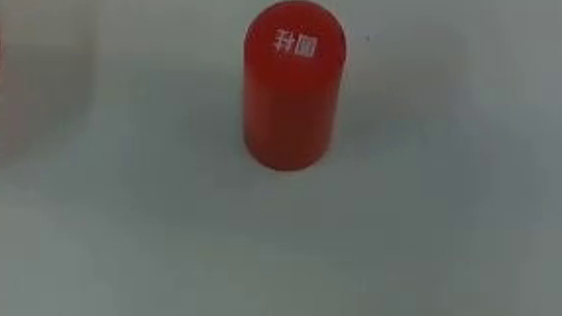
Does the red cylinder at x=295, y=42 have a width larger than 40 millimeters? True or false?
False

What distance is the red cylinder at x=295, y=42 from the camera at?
Approx. 33.7 centimeters

